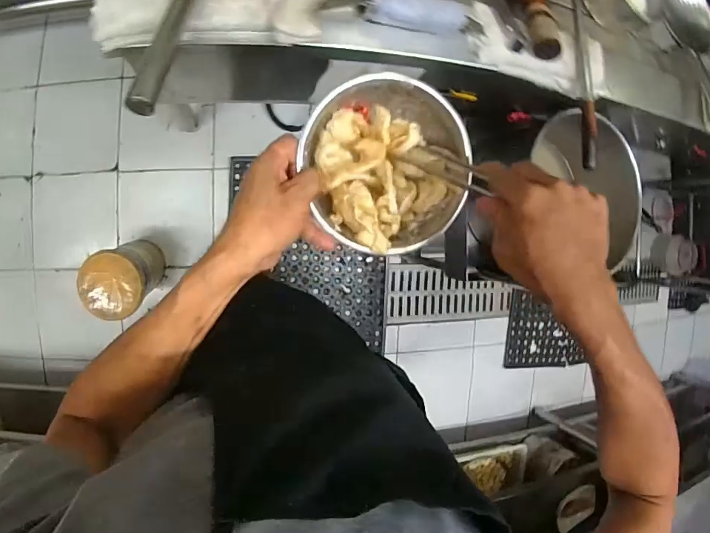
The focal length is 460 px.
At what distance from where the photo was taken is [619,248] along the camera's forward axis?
1144mm

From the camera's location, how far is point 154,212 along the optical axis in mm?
1212

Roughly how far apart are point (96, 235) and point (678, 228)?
222.2 centimetres

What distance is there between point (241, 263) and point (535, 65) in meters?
0.530

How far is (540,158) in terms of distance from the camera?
1.072 metres

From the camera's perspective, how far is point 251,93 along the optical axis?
1.246 m

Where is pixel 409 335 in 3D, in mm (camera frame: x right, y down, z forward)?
(175, 219, 1447)

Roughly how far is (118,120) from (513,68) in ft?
3.459

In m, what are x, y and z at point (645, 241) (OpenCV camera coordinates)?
(1.083, -0.085, 1.438)

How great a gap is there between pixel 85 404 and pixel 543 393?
156.0 centimetres

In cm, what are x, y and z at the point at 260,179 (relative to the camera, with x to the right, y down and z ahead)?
(-7.7, -7.2, 36.7)

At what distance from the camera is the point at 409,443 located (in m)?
0.315

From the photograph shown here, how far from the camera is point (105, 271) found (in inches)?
34.51

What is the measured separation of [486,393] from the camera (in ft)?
4.911

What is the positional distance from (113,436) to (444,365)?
125.9cm

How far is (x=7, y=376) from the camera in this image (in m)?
1.027

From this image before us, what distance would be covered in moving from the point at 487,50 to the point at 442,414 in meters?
1.218

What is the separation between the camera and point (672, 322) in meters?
1.608
